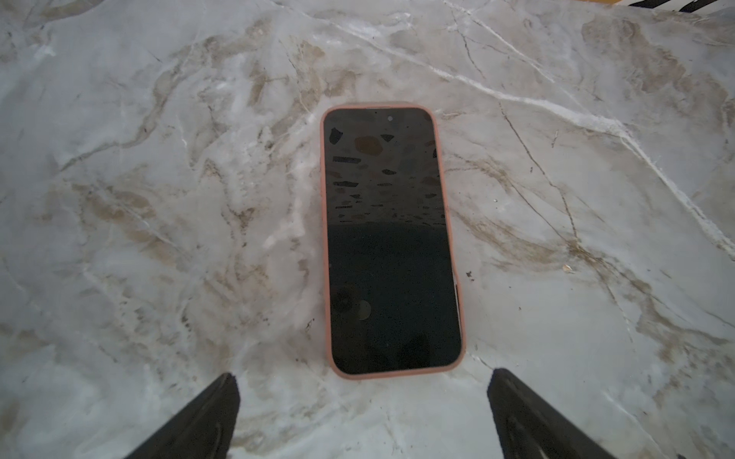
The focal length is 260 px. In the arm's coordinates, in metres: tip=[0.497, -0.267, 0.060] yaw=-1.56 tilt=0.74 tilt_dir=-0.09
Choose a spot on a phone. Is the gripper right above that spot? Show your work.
Phone: at (391, 285)
Where the gripper would land: (353, 370)
Error right in the image ≈ 0.021 m
Error up in the image ≈ 0.041 m
Image right, in the arm's axes = (cos(yaw), sin(yaw)) = (cos(-1.56), sin(-1.56)) = (0.011, -1.000)
Image up, in the arm's axes = (-sin(yaw), cos(yaw)) = (1.000, 0.011)
Move = error right × image right + error up × image up = 0.021 × (0.011, -1.000) + 0.041 × (1.000, 0.011) = (0.041, -0.021) m
Goal = tip + move = (0.497, -0.267) + (0.041, -0.021) = (0.538, -0.288) m
Length of the move = √(0.041² + (-0.021)²) = 0.046 m
Lined up (within 0.02 m)? 0.046 ≥ 0.02, so no
